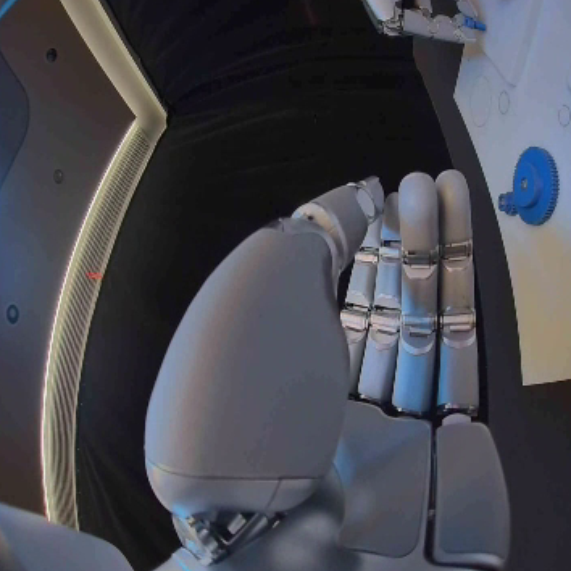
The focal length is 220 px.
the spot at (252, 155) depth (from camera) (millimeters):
968
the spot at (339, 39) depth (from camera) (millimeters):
809
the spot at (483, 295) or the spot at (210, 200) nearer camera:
spot at (483, 295)
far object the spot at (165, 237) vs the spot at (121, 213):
spot at (121, 213)
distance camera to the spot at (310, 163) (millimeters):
829
